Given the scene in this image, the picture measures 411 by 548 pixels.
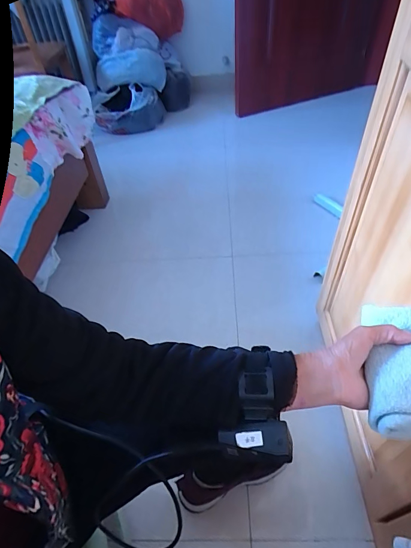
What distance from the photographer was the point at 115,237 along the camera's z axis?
1.305 metres

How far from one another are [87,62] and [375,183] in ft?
5.788

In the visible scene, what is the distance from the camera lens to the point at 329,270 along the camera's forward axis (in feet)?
2.603

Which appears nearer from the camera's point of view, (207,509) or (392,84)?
(392,84)

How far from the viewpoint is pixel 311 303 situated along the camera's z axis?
3.411ft

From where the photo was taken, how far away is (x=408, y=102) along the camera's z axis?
43.8cm

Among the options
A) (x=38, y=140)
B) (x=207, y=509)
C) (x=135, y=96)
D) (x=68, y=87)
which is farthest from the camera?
(x=135, y=96)

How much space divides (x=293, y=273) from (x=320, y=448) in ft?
1.648

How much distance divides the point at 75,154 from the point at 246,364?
3.139 feet

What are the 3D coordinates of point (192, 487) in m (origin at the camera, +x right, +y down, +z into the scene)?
(-0.026, 0.403, 0.659)

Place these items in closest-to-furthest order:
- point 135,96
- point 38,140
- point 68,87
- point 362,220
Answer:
point 362,220 < point 38,140 < point 68,87 < point 135,96

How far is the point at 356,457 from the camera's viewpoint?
2.254 feet

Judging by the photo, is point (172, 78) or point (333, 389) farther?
point (172, 78)

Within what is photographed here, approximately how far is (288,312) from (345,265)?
371 mm

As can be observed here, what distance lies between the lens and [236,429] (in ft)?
1.114

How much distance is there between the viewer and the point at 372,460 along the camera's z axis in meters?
0.623

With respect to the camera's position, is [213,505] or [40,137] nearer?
[213,505]

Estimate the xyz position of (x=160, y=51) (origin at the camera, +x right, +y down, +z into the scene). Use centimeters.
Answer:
(-22.0, -109.5, 171.7)

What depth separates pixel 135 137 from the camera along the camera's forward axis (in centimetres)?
170.5

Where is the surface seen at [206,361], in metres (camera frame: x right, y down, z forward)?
(0.002, 0.093, 0.370)

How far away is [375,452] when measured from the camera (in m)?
0.609

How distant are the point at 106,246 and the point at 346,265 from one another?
868mm

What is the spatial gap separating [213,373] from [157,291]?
0.867 m
